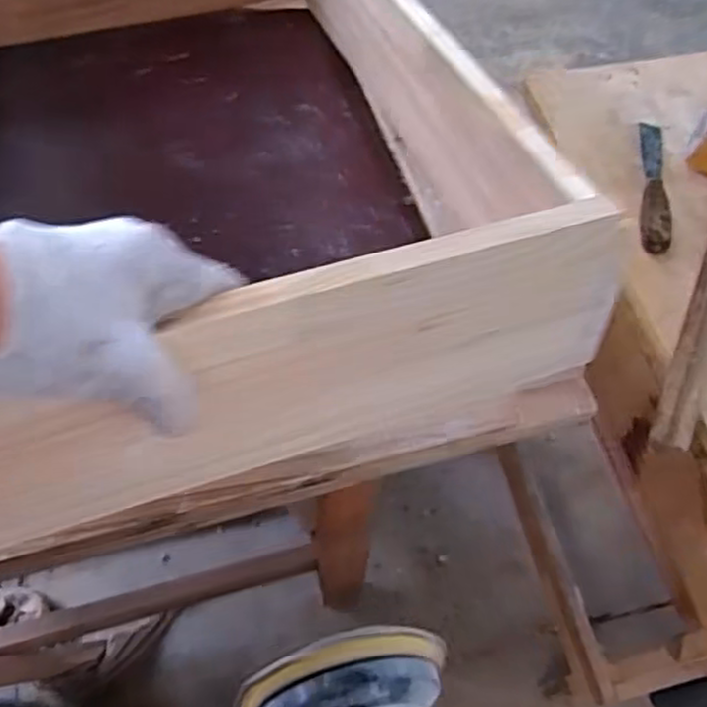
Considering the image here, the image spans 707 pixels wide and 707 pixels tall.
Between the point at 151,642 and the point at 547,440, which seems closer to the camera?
the point at 151,642

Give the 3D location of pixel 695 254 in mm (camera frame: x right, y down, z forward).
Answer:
(304, -88, 647)

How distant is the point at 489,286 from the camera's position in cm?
35.4

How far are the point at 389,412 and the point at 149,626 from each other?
2.961ft

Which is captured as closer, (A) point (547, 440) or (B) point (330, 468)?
(B) point (330, 468)

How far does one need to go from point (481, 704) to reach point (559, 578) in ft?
0.99

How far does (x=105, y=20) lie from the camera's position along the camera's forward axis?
2.318 ft

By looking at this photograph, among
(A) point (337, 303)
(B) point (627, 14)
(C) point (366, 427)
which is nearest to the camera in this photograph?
(A) point (337, 303)

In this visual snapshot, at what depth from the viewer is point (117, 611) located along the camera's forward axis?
1.02 m

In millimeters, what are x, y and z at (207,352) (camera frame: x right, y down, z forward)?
(-63, -1, 315)

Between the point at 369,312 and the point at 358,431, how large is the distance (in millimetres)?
94

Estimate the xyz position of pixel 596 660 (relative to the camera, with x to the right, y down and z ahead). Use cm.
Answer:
(28.5, 36.0, 85.2)

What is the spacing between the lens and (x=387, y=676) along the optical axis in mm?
372

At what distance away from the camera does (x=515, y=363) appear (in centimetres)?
40.9

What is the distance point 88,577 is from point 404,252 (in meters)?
1.04

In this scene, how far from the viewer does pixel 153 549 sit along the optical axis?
1200 mm

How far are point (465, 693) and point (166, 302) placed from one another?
3.324 feet

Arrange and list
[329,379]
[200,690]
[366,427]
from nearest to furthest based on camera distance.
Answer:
[329,379], [366,427], [200,690]

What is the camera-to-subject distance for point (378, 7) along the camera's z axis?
56.3cm

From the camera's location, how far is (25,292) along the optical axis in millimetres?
260

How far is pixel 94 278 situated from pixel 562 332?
0.827 feet

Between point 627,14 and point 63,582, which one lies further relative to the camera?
point 627,14

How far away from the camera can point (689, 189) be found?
683 mm
